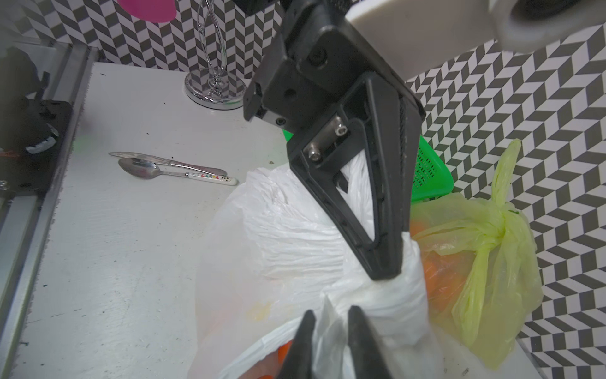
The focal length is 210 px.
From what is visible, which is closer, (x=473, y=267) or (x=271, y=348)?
(x=271, y=348)

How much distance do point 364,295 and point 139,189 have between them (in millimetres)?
429

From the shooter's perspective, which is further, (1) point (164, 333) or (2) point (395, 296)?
(1) point (164, 333)

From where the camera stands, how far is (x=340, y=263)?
10.6 centimetres

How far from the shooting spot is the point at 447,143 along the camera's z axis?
0.508 m

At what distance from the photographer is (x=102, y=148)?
0.383m

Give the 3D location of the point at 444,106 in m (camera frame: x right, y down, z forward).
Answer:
(0.302, -0.204, 0.506)

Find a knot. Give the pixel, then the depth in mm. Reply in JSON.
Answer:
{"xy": [495, 230], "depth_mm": 300}

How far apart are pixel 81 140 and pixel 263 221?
1.564 ft

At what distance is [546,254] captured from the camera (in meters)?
0.367

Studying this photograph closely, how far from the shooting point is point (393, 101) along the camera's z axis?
98 millimetres

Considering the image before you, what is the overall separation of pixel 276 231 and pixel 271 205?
0.058 feet

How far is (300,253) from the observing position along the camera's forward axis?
116mm

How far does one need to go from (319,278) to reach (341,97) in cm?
8.4

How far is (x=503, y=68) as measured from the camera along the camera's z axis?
1.343 ft

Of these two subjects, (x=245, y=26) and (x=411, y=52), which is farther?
(x=245, y=26)

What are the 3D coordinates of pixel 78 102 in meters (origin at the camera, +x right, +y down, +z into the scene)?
(-0.472, -0.176, 0.417)

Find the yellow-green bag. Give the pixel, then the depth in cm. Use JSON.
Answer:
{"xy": [485, 285], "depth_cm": 27.8}

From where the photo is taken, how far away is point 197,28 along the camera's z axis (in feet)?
1.750
